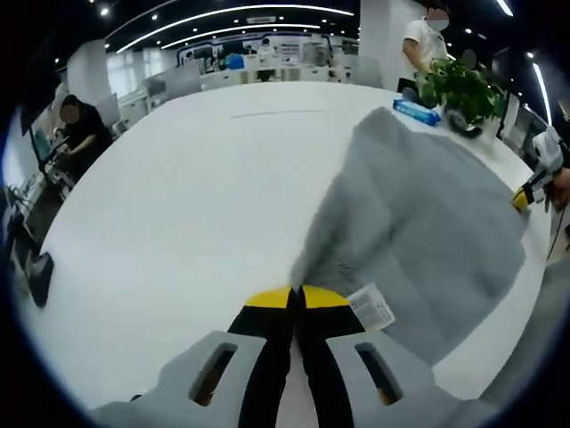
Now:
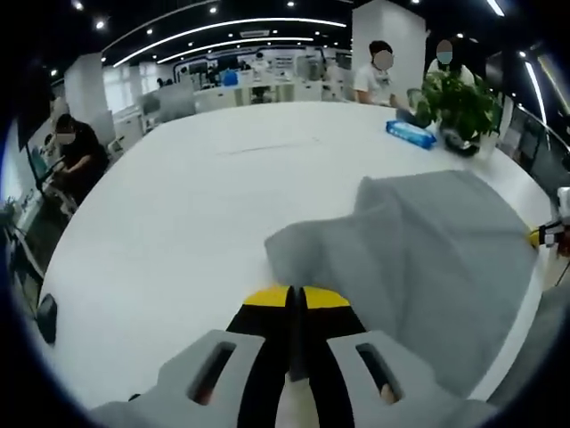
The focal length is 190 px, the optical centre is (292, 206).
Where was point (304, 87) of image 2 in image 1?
[310, 72]
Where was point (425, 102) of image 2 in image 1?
[430, 84]
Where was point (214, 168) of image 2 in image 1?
[228, 126]
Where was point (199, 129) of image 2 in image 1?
[210, 101]
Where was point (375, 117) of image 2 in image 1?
[382, 96]
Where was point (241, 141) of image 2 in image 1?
[254, 107]
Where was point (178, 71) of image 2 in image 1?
[183, 56]
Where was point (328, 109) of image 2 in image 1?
[336, 88]
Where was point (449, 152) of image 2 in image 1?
[453, 132]
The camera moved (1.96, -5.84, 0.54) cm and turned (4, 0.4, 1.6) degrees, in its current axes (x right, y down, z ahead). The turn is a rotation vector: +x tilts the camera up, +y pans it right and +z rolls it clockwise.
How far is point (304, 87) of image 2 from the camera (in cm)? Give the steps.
Same point in image 1: (310, 72)
Lens distortion: too large to triangulate
Depth by eye ≈ 226.9 cm
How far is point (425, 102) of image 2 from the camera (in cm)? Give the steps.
Same point in image 1: (430, 84)
Lens distortion: too large to triangulate
Depth by eye ≈ 45.8 cm
